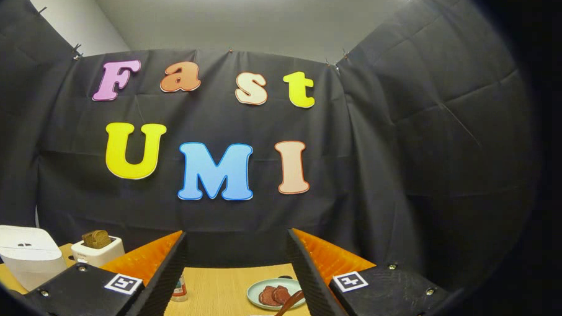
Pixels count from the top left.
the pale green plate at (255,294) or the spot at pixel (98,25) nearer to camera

The pale green plate at (255,294).

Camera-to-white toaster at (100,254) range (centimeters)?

32.6 cm.

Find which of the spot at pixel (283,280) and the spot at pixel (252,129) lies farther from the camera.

The spot at pixel (252,129).

